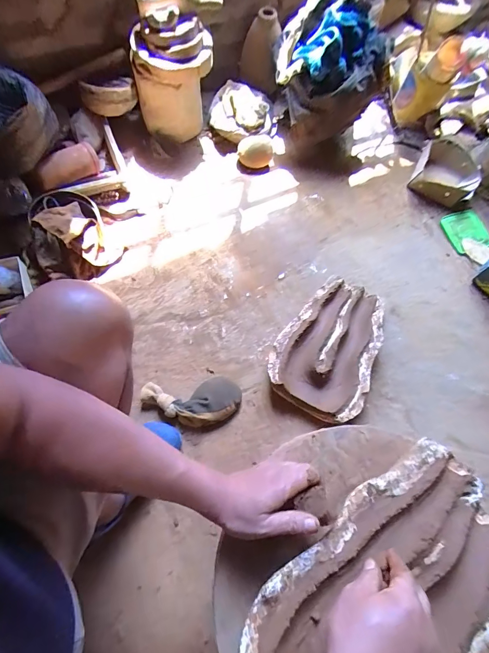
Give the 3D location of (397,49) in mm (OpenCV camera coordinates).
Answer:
(489, -883, 1062)

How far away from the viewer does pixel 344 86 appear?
2.915 ft

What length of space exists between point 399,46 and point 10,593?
1.497 metres

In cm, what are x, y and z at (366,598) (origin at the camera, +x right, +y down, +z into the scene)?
(11.4, 25.3, 31.1)

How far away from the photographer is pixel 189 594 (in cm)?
64.3

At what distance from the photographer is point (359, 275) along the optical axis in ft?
3.060

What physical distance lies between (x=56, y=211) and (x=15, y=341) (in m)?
0.553

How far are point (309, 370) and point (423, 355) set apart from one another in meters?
0.323

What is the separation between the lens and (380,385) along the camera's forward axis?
2.697ft

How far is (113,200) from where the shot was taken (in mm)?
945

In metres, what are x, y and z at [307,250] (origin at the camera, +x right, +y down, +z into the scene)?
(0.179, -0.215, 0.945)

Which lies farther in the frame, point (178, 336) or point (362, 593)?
point (178, 336)

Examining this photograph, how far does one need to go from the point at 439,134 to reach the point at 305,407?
1.016 metres

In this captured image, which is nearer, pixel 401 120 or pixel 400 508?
pixel 400 508

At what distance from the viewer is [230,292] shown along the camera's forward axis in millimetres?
879

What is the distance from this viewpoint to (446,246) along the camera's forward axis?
3.279 ft

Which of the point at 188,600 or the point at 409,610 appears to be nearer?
the point at 409,610

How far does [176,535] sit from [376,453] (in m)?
0.449

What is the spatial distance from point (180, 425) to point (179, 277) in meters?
0.378

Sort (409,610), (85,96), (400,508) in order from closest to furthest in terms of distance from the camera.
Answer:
(409,610) < (400,508) < (85,96)

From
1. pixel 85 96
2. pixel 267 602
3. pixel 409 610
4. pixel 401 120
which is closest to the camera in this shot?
pixel 409 610

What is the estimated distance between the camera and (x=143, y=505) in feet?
2.283

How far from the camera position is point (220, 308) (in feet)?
2.832
